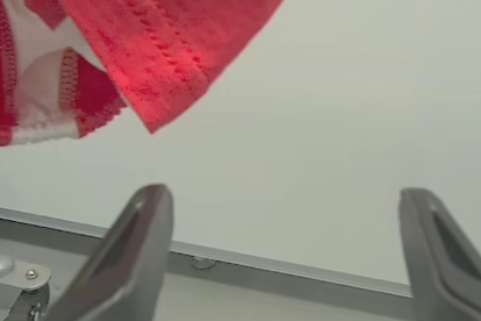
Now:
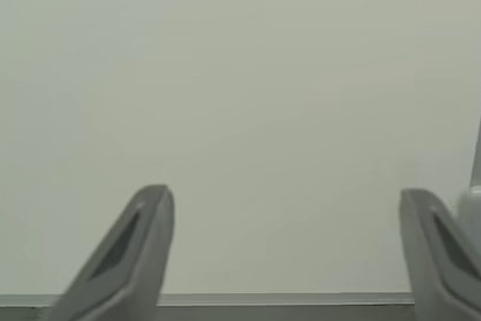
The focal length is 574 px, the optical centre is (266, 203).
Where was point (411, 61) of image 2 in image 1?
out of view
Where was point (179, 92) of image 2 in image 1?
[374, 83]
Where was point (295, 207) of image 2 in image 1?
[461, 208]
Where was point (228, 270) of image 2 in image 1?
[381, 257]
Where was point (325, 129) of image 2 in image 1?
out of view
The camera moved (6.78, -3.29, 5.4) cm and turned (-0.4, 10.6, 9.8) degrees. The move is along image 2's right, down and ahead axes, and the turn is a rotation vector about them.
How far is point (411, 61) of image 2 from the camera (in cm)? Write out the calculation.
Match in image 1: out of view, so can't triangulate
Estimated depth ≈ 58.6 cm
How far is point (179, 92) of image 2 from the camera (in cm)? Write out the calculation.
Match in image 1: (374, 83)
Lens distortion: small
Corrected for the turn = (374, 83) rotated by (0.4, -10.6, -9.8) degrees = (245, 73)
Shift in x = 245 - 179 = 66 px
Pixels from centre = 245 - 266 = -21 px
Depth = (focal length · move right - pixels from centre · move ahead) / shift = (574 · 6.78 - (-21) · 5.4) / 66 = (3891.72 - (-113.4)) / 66 = 4005.12 / 66 = 60.7 cm
